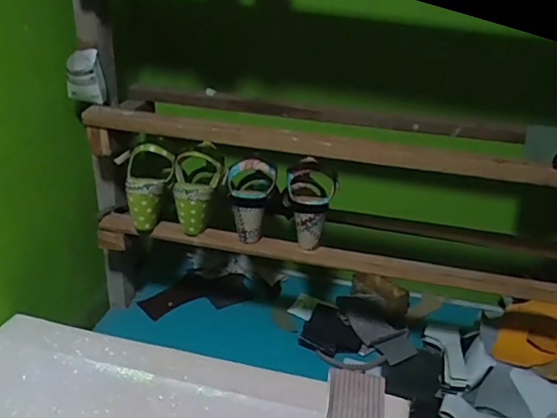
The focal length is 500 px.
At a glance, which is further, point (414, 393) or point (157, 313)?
point (157, 313)

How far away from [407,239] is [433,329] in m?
0.200

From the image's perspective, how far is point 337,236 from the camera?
1.024 m

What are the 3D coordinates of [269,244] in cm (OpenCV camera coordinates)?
(-1.5, 6.0, 84.4)

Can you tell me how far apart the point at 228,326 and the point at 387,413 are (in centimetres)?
44.3

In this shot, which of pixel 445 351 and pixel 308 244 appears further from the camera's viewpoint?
pixel 445 351

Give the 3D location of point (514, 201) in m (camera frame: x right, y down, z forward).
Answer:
(0.514, -0.015, 1.093)

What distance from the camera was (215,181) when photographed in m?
0.875

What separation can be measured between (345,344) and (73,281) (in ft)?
1.747

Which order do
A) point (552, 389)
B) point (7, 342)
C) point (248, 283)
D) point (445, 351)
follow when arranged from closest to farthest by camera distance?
point (7, 342) < point (552, 389) < point (445, 351) < point (248, 283)

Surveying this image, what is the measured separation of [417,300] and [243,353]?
446mm

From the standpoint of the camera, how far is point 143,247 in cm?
122.2

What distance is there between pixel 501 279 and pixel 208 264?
2.176 feet

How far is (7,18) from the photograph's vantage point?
69.7cm

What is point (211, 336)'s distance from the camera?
1.050 meters

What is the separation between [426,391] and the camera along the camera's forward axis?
0.931 metres

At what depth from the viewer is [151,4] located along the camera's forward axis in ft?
4.013

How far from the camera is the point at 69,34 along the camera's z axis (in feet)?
2.668

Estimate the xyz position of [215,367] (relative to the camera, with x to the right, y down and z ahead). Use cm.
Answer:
(-9.2, 23.2, 73.2)

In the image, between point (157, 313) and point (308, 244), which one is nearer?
point (308, 244)

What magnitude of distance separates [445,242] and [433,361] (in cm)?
23.4

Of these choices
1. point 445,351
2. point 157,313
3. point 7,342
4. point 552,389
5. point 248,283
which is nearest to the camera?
point 7,342

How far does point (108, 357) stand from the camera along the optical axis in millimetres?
732
